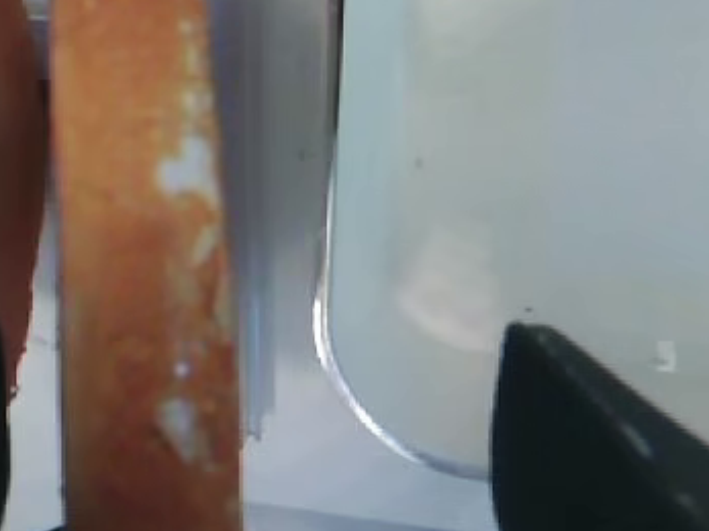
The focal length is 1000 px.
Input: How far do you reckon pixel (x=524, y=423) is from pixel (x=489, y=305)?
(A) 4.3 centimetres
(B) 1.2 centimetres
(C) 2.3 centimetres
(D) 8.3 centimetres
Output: (D)
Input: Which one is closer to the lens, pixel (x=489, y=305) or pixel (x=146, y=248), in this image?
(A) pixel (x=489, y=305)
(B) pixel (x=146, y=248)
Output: (B)
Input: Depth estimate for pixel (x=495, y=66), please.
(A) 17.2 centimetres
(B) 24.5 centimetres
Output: (A)
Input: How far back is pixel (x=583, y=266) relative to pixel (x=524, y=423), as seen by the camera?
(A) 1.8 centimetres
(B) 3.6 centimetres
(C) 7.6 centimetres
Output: (C)
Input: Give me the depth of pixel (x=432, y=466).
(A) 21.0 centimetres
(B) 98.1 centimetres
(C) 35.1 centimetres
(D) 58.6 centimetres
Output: (A)
